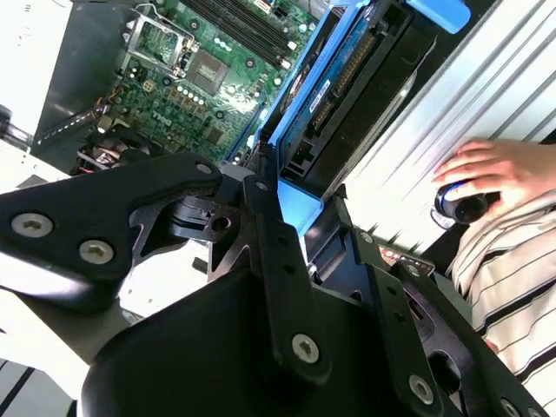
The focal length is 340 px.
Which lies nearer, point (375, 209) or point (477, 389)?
point (477, 389)

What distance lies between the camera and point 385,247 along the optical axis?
0.54 meters

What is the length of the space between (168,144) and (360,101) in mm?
377

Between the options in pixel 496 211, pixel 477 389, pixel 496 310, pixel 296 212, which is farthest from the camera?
pixel 496 310

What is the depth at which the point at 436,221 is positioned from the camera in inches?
20.46

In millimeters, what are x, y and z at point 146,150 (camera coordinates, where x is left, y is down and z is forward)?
(151, -65, 398)

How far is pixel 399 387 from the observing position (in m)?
0.07

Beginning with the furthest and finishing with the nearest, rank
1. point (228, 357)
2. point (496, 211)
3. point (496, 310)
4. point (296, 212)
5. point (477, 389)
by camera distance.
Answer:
point (496, 310) → point (496, 211) → point (296, 212) → point (477, 389) → point (228, 357)

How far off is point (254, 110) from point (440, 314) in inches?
14.82

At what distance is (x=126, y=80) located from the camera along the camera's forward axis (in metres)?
0.42

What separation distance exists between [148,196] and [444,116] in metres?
0.46

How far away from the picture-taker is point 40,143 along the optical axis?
13.03 inches

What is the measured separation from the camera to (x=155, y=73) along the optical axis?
417mm

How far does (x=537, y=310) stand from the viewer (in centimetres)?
60.3

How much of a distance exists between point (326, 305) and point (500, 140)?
1.586 ft

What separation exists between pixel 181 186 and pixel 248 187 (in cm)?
2.6

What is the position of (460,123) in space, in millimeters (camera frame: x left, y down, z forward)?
(-243, -110, 451)

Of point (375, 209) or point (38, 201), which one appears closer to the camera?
point (38, 201)

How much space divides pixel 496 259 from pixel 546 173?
0.931 feet

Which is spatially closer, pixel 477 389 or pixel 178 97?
pixel 477 389

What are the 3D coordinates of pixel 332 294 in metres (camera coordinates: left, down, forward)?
(-0.015, 0.024, 0.093)

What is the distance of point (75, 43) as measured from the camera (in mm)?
295

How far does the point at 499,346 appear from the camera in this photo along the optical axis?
0.65m
